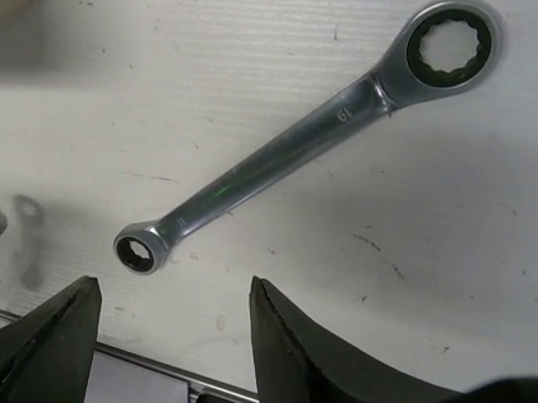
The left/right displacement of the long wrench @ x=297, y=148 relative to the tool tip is 5.4cm right.
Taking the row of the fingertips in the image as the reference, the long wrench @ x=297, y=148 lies above it.
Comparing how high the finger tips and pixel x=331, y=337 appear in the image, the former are higher.
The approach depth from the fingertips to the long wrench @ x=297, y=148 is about 10.0cm.
